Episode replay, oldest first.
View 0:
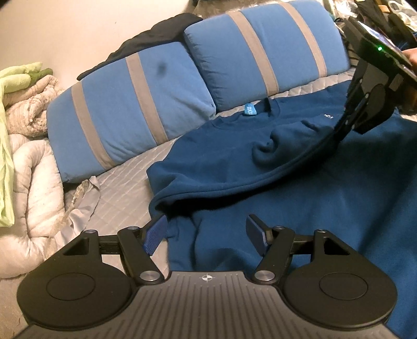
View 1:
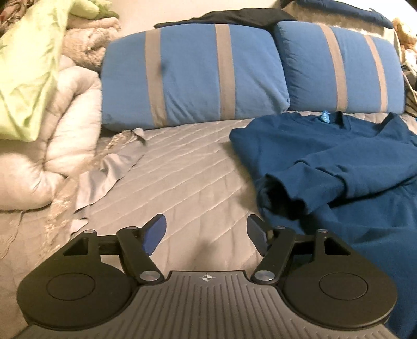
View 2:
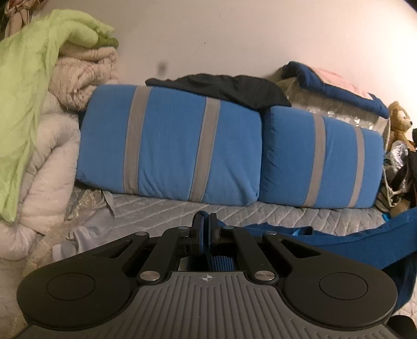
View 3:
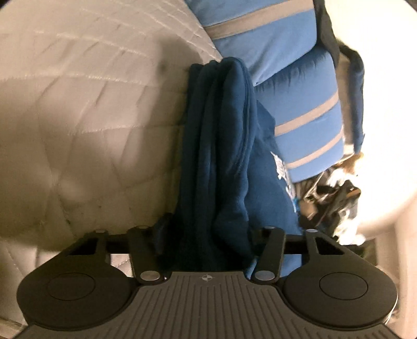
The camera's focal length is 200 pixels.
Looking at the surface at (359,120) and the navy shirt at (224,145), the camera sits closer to the navy shirt at (224,145).
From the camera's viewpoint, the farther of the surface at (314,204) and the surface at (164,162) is the surface at (314,204).
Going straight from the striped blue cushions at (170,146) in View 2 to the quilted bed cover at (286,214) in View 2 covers 42cm.
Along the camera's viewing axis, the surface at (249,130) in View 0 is 43cm out.
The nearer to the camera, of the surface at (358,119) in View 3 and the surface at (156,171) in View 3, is the surface at (156,171) in View 3.
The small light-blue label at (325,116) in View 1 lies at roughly 44cm from the camera.
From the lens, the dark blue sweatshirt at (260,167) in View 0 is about 30cm away.
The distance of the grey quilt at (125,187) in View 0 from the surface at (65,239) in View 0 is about 21cm.
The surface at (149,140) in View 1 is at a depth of 51cm.
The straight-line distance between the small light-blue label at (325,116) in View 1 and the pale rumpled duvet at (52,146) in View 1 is 68cm.
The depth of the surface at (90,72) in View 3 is 11cm.
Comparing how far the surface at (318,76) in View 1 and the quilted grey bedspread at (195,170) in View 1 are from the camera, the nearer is the quilted grey bedspread at (195,170) in View 1.
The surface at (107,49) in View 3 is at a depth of 13cm.
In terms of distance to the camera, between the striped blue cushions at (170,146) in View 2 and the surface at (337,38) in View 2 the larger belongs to the surface at (337,38) in View 2.
